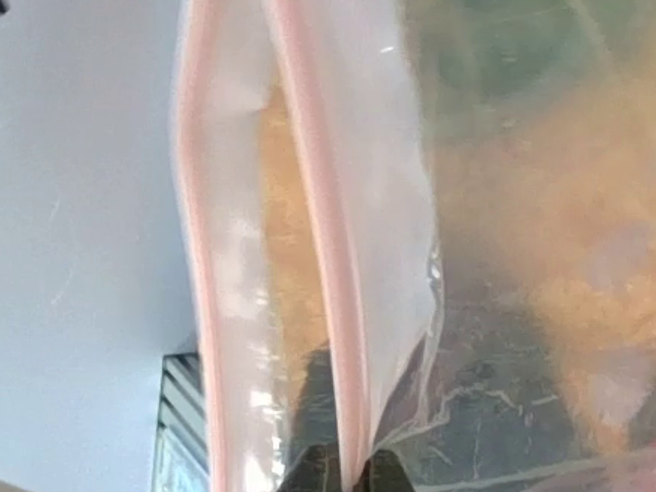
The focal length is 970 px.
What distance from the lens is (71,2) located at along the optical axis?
784 millimetres

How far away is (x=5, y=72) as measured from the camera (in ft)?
2.56

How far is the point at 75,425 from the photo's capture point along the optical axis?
94.8cm

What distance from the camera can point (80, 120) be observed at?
0.83 m

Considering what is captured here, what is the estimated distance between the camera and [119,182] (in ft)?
2.84

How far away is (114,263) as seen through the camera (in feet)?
2.94

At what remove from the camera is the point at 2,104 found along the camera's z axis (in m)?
0.79

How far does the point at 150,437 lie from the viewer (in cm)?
100.0

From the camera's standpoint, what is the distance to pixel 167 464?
38.52 inches

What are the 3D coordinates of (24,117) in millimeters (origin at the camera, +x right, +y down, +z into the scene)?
(-245, -102, 803)
